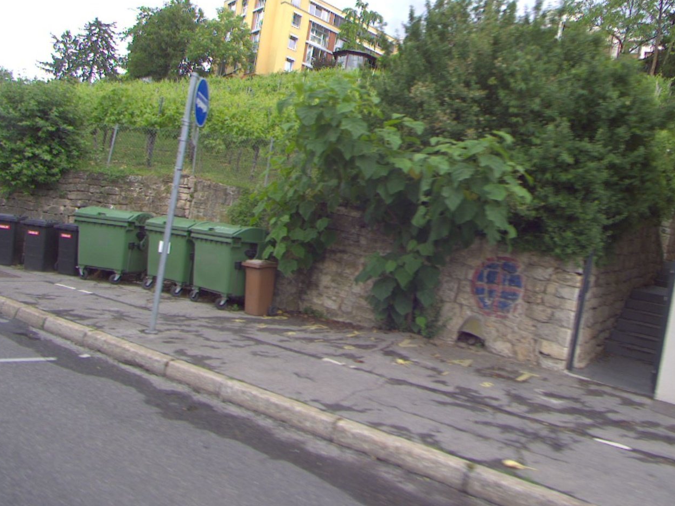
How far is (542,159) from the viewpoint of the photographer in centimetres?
669

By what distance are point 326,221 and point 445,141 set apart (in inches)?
128

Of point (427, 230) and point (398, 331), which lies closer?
point (427, 230)

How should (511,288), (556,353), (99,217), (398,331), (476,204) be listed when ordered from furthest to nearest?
(99,217) > (398,331) > (511,288) > (556,353) > (476,204)

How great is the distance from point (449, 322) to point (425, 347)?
1.91 ft

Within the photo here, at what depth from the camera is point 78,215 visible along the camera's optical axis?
11295mm

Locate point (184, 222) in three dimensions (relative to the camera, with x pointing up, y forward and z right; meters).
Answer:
(0.67, 12.46, -3.41)

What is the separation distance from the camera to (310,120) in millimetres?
6844

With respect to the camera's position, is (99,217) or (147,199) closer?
(99,217)

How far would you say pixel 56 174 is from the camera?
12.6m

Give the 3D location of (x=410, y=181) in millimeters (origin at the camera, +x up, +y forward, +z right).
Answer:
(967, 7440, 1031)

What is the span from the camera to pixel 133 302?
9716 millimetres

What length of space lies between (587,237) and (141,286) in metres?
8.89

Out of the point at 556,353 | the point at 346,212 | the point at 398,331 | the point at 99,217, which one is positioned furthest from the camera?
the point at 99,217

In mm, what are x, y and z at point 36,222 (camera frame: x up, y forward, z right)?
(608, 11765, -6201)

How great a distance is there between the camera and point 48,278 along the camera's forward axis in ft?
37.4

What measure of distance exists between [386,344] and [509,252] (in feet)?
7.25

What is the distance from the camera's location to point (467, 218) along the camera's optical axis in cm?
608

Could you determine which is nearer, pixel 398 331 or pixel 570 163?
pixel 570 163

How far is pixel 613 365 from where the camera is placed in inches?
307

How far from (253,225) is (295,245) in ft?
2.82

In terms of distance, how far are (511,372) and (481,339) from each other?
821 millimetres

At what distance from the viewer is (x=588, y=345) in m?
7.52
